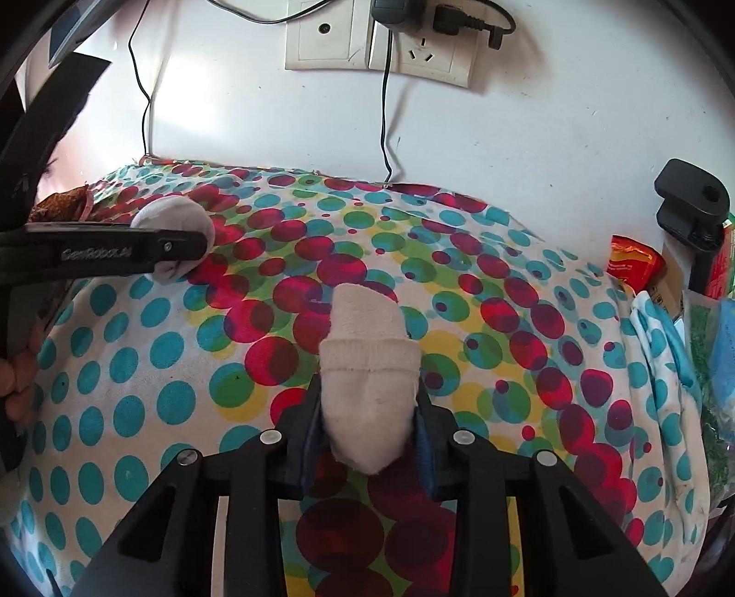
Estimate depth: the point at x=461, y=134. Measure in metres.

Approx. 0.209 m.

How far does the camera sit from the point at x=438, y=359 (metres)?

Approx. 0.144 m.

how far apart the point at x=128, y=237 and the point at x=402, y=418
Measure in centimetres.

Approx. 13.5 cm.

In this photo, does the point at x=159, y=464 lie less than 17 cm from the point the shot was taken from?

Yes.

